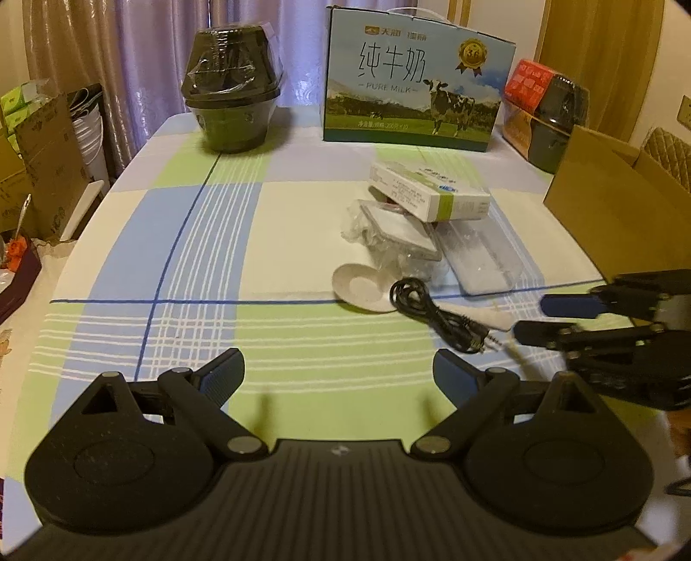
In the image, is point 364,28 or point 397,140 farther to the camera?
point 397,140

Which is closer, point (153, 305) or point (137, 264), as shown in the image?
point (153, 305)

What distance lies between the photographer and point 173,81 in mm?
1043

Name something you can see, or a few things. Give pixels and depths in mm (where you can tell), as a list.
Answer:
- white spoon (363, 287): 257 mm
- white-and-green box (432, 194): 244 mm
- clear plastic case (480, 263)
- white card (397, 233): 248 mm
- milk carton (414, 82): 379 mm
- open cardboard box (613, 203): 260 mm

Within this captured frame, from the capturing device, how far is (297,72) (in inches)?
45.20

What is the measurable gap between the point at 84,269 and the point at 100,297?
51mm

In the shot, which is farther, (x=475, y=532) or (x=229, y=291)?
(x=229, y=291)

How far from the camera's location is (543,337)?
6.94 inches

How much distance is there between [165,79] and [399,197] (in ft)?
4.313

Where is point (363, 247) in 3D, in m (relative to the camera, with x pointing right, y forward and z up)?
(0.021, 0.292, 0.026)

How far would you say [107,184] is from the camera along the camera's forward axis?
1128 mm

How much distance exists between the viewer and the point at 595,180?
28.2 centimetres

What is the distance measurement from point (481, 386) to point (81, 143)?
1385mm

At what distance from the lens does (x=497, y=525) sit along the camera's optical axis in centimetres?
3.6

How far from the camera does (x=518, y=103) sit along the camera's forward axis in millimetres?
445

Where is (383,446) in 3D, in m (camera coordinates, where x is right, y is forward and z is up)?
(0.009, 0.060, -0.036)

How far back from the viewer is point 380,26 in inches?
12.42

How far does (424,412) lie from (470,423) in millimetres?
136
